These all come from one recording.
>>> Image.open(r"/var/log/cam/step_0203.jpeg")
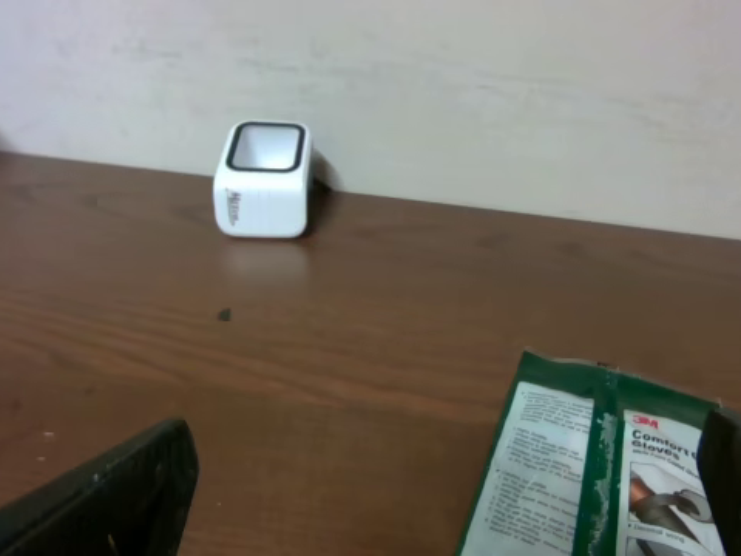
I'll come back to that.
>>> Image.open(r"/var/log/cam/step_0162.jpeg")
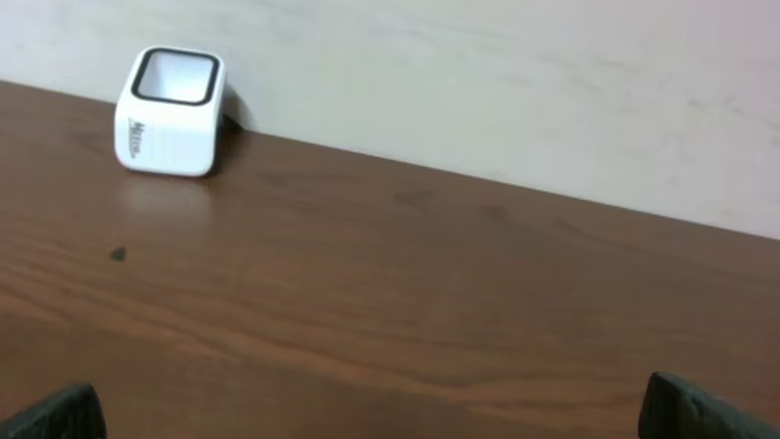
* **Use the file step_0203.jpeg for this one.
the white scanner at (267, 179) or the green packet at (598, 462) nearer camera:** green packet
